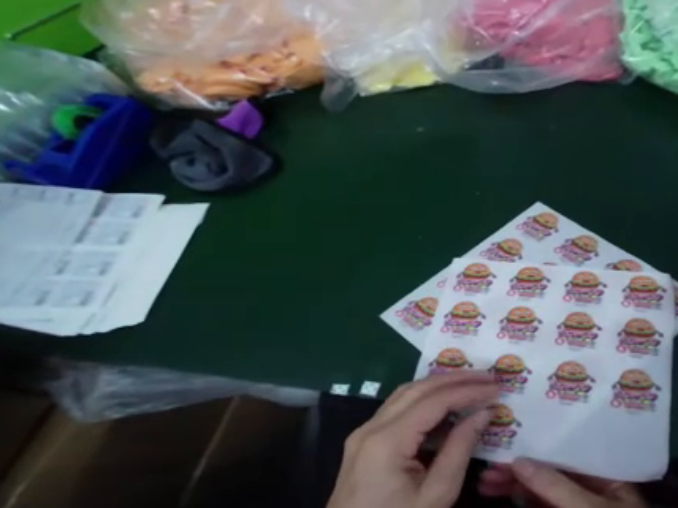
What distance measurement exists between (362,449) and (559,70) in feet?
1.663

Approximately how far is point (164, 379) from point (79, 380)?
0.104m

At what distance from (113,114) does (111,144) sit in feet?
0.148

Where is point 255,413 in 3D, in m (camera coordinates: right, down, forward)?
(-0.120, 0.360, 0.999)

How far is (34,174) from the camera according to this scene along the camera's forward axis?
0.668 metres

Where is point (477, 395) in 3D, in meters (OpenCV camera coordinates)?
(0.091, 0.124, 0.331)

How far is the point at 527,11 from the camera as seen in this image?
17.53 inches

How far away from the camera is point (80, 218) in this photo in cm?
62.5

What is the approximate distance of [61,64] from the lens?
2.423 feet

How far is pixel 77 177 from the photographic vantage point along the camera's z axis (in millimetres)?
671

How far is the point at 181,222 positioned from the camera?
0.608 meters

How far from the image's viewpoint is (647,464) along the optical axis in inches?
12.02

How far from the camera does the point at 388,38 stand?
526 mm

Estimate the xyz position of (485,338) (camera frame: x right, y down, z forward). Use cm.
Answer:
(11.7, 9.2, 40.0)

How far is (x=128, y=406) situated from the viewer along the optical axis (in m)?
0.766
